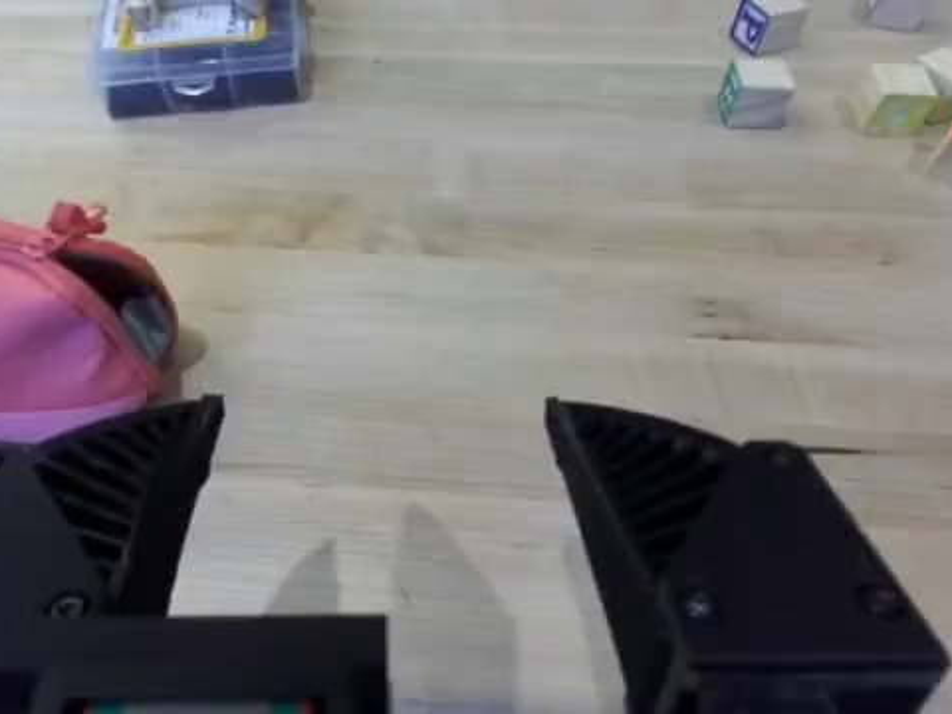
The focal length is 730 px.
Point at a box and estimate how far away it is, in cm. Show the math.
Location: (217, 58)
Edges: (94, 59), (308, 59)
Size in the image = 308 - 94 = 214 px
Real size: about 13.4 cm
Distance from the camera = focal length * real size / size in the image = 730 * 13.4 / 214 = 45.7 cm
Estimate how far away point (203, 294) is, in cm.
38.6
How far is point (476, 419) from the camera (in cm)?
33.6
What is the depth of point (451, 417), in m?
0.337
